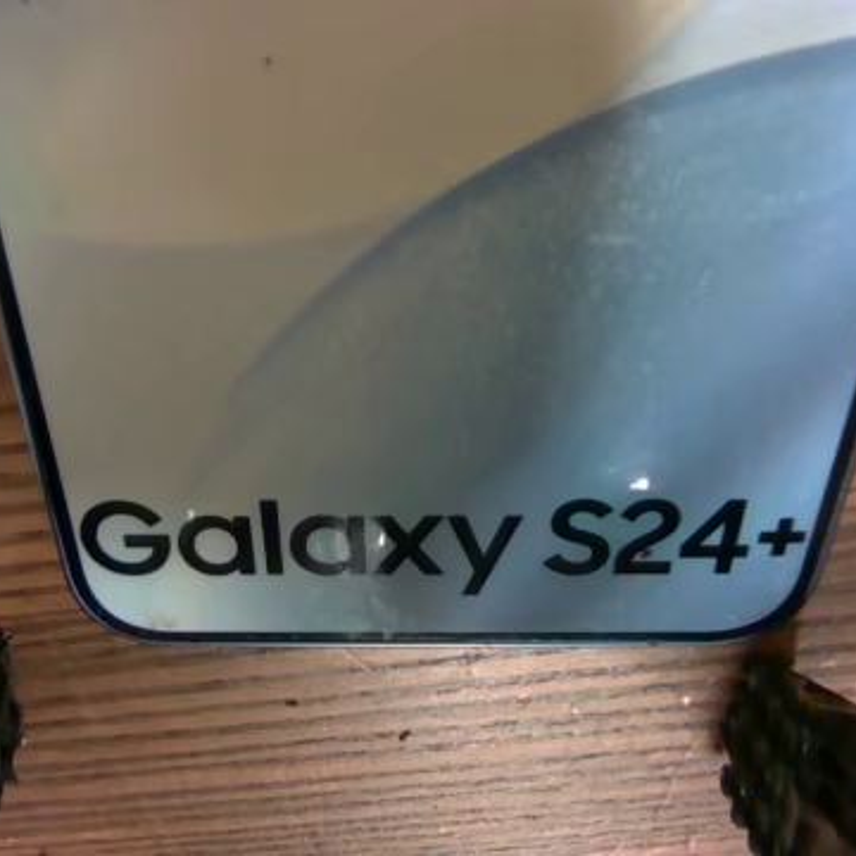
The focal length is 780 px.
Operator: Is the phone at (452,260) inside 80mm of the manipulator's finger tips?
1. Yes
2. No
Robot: 1.
